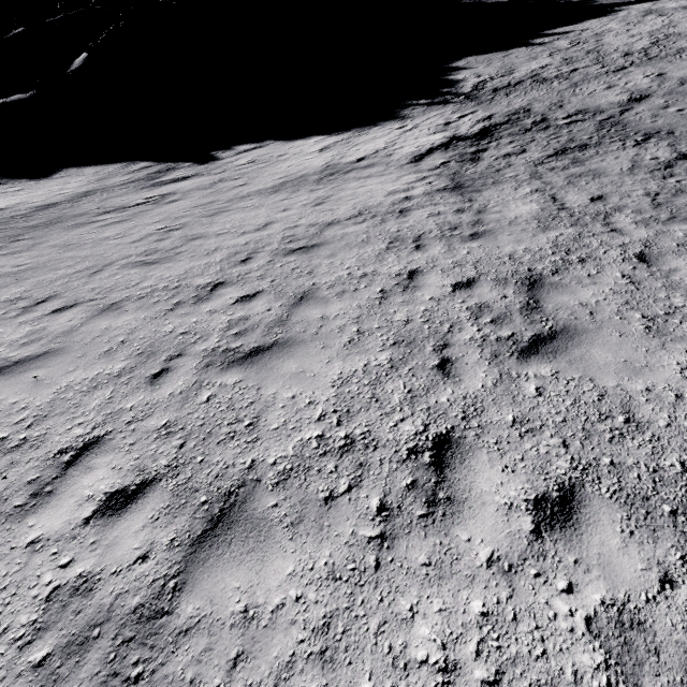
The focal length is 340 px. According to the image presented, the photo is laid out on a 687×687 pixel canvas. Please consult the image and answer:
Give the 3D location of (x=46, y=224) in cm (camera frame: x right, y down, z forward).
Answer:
(-1214, -485, 1405)

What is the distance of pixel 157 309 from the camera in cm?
682

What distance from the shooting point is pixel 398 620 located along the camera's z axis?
2455 mm

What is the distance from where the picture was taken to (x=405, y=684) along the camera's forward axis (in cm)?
219

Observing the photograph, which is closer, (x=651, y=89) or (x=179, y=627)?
(x=179, y=627)

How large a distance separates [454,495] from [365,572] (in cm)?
104

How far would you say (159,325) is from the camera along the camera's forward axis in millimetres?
6301

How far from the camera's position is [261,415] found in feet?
13.8

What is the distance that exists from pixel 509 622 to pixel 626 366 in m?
3.37

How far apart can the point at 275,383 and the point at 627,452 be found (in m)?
3.94

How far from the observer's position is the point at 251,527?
123 inches

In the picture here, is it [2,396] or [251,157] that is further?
[251,157]

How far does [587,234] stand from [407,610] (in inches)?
316

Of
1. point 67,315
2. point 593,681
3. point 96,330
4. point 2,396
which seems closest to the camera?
point 593,681

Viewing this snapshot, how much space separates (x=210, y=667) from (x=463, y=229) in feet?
28.8

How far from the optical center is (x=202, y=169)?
65.7 feet

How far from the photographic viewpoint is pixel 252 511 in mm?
3240

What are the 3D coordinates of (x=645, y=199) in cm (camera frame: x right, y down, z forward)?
(749, -358, 852)

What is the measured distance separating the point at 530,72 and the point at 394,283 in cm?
2699

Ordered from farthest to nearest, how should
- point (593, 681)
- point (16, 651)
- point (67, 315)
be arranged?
1. point (67, 315)
2. point (16, 651)
3. point (593, 681)

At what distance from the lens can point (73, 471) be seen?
12.6 ft

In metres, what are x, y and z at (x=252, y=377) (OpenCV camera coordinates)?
(-1.28, 0.48, 4.84)

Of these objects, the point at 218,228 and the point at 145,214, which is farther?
the point at 145,214
